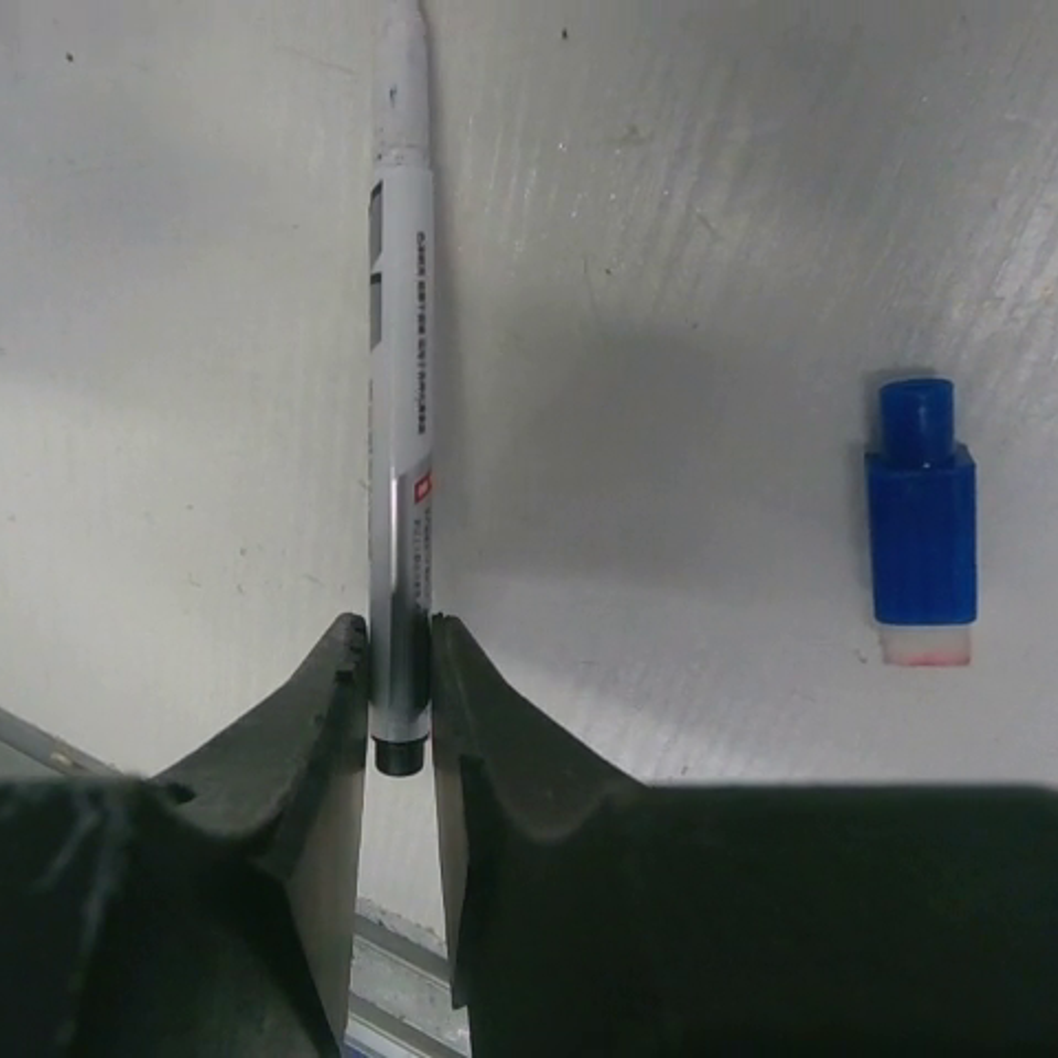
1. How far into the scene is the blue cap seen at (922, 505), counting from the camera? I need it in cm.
12
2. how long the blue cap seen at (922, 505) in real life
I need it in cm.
3
